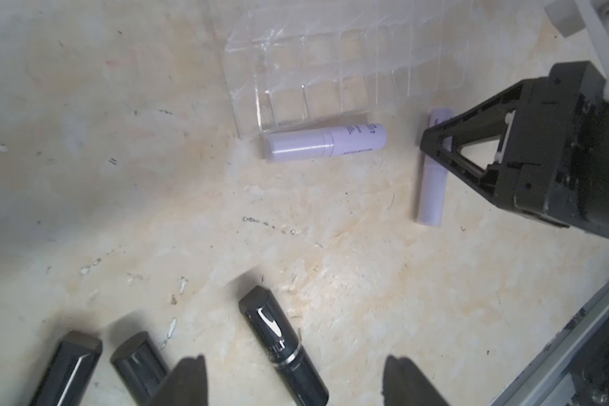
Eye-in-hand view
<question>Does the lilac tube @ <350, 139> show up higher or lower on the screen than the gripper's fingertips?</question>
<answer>higher</answer>
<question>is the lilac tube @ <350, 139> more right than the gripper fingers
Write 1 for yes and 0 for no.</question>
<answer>1</answer>
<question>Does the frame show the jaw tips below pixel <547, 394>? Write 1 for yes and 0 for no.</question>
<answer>0</answer>
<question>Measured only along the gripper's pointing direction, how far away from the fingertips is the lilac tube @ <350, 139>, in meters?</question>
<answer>0.133 meters</answer>
